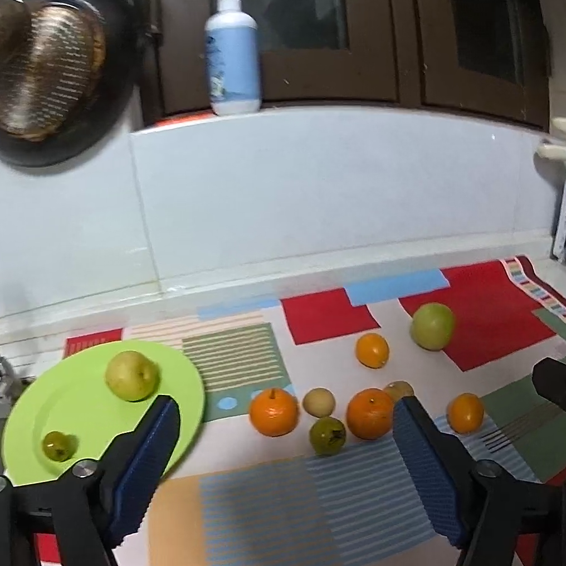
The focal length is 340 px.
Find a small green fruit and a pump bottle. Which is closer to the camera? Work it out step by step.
Small green fruit: pixel (328, 435), depth ≈ 24.3 cm
Pump bottle: pixel (232, 50), depth ≈ 29.9 cm
Depths: 24.3 < 29.9
Closer to the camera: small green fruit
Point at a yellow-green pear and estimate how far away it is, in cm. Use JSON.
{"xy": [131, 375], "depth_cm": 28.9}
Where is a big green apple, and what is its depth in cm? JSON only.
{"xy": [432, 326], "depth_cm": 33.3}
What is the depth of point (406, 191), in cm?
43.1
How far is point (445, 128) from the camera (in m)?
0.393
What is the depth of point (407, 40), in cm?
37.4
